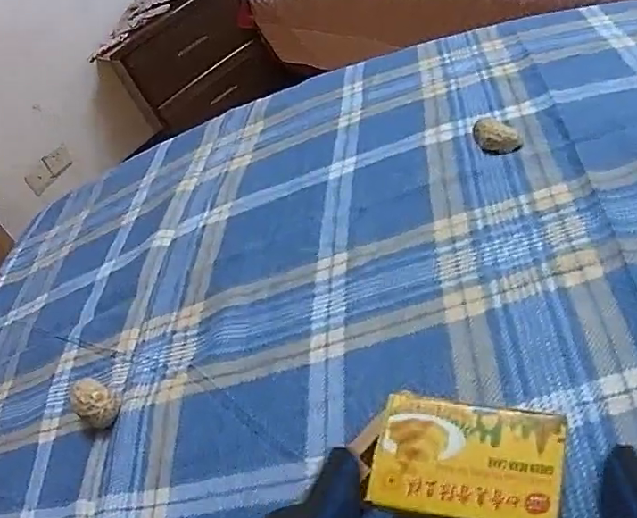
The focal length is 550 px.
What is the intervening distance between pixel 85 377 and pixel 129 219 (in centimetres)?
12.6

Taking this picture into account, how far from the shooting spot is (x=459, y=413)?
11.4cm

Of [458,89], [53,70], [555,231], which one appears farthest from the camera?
[53,70]

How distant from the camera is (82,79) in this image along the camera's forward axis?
5.621 ft

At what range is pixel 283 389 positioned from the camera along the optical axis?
0.176 metres

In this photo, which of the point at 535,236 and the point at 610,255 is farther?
the point at 535,236

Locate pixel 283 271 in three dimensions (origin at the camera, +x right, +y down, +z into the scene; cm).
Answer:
(-1.4, 0.5, 22.0)

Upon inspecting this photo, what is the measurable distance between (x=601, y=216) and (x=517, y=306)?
0.151 ft

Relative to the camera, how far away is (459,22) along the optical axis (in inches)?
33.61

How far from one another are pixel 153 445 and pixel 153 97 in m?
1.533

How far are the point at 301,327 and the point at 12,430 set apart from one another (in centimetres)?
18.0

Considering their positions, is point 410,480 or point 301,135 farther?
point 301,135

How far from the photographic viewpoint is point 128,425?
20.1 cm

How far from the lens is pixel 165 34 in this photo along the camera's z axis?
1492 mm

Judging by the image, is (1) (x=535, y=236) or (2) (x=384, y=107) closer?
(1) (x=535, y=236)

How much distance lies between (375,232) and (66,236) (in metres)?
0.271

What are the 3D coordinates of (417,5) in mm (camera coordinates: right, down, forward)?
(154, -467, 923)

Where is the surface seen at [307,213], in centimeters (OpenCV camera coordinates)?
(-0.5, -2.0, 24.2)

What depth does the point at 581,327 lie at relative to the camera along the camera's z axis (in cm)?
13.9

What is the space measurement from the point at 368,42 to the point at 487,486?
1.175m

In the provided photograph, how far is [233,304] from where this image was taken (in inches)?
8.66

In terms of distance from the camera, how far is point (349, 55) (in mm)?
1267

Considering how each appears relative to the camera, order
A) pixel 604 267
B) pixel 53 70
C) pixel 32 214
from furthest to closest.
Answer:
pixel 32 214
pixel 53 70
pixel 604 267
